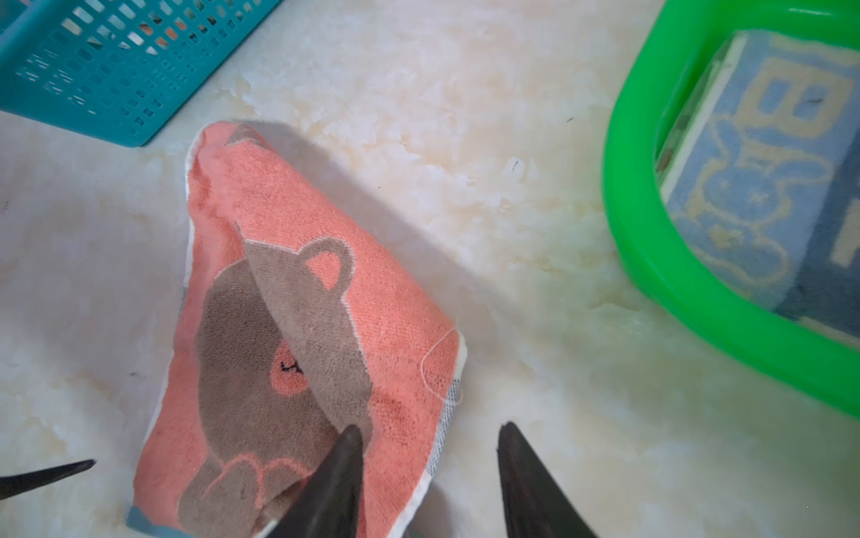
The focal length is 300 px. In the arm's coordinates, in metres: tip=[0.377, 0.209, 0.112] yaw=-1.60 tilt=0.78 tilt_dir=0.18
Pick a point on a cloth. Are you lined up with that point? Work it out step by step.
Cloth: at (315, 344)
Going straight down, the gripper lands at: (447, 413)
Offset right in the image ~ -0.072 m
Offset up in the image ~ 0.032 m
Image right, in the arm's axes = (cos(yaw), sin(yaw)) = (cos(-1.60), sin(-1.60)) = (-0.029, -1.000)
Image up, in the arm's axes = (-sin(yaw), cos(yaw)) = (1.000, -0.029)
Move = offset right * image right + offset up * image up = -0.072 * (-0.029, -1.000) + 0.032 * (1.000, -0.029) = (0.034, 0.071) m
Goal = tip + move = (0.377, 0.209) + (0.034, 0.071) = (0.411, 0.280) m
Length of the move = sqrt(0.034**2 + 0.071**2) = 0.079 m
Lined up (within 0.02 m)? 0.079 >= 0.02, so no
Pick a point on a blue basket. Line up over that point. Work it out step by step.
Blue basket: at (103, 64)
Going straight down, the gripper lands at: (447, 413)
Offset right in the image ~ -0.252 m
Offset up in the image ~ 0.226 m
Image right, in the arm's axes = (cos(yaw), sin(yaw)) = (cos(-1.60), sin(-1.60)) = (-0.029, -1.000)
Image up, in the arm's axes = (-sin(yaw), cos(yaw)) = (1.000, -0.029)
Move = offset right * image right + offset up * image up = -0.252 * (-0.029, -1.000) + 0.226 * (1.000, -0.029) = (0.233, 0.245) m
Goal = tip + move = (0.377, 0.209) + (0.233, 0.245) = (0.610, 0.454) m
Length of the move = sqrt(0.233**2 + 0.245**2) = 0.338 m
Lined up before moving (within 0.02 m)? 0.338 >= 0.02, so no
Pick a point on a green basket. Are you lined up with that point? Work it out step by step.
Green basket: at (780, 348)
Going straight down, the gripper lands at: (447, 413)
Offset right in the image ~ 0.098 m
Offset up in the image ~ 0.025 m
Image right, in the arm's axes = (cos(yaw), sin(yaw)) = (cos(-1.60), sin(-1.60)) = (-0.029, -1.000)
Image up, in the arm's axes = (-sin(yaw), cos(yaw)) = (1.000, -0.029)
Move = offset right * image right + offset up * image up = 0.098 * (-0.029, -1.000) + 0.025 * (1.000, -0.029) = (0.022, -0.099) m
Goal = tip + move = (0.377, 0.209) + (0.022, -0.099) = (0.399, 0.110) m
Length of the move = sqrt(0.022**2 + (-0.099)**2) = 0.101 m
Lined up (within 0.02 m)? 0.101 >= 0.02, so no
